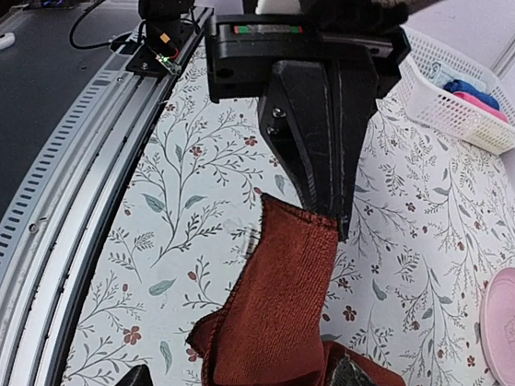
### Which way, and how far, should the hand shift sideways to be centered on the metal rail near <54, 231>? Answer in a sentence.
To be in line with the metal rail near <54, 231>, the fingertips should slide 20.7 centimeters left.

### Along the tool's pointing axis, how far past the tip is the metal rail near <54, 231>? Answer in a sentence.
Projected onto the approach axis, the distance from the fingertips to the metal rail near <54, 231> comes to 21.3 centimeters.

